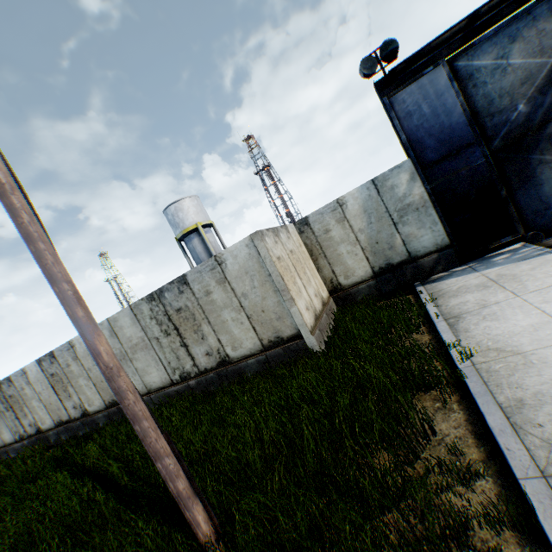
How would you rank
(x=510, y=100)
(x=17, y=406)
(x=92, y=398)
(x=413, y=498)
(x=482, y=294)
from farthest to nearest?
1. (x=17, y=406)
2. (x=92, y=398)
3. (x=510, y=100)
4. (x=482, y=294)
5. (x=413, y=498)

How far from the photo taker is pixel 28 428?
12.7 m

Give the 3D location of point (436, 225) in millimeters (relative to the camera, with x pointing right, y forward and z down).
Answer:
(4917, 8438, -1542)

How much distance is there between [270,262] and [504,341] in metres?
4.72

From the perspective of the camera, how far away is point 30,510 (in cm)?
657

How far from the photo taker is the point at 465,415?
3648mm

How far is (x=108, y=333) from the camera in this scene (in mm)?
9469

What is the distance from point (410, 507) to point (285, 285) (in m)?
4.75

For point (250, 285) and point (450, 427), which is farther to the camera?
point (250, 285)

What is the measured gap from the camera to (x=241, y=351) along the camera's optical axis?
784cm

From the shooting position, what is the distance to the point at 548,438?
8.93ft

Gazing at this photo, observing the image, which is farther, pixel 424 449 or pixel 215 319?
pixel 215 319

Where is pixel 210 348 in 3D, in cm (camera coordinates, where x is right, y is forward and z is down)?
(-193, 817, 216)

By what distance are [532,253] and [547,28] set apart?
18.2ft

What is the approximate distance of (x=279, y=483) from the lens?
367 cm

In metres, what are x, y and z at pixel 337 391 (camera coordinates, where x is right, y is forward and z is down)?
(1.13, 5.05, 2.11)

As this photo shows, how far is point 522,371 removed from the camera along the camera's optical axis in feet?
11.9

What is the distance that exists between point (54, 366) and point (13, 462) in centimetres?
504

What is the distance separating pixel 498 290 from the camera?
5914 millimetres

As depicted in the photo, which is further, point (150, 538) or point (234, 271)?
point (234, 271)

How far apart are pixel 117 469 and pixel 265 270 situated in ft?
18.2

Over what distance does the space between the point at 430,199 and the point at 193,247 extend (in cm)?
2424

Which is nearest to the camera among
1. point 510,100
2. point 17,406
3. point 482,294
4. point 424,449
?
point 424,449
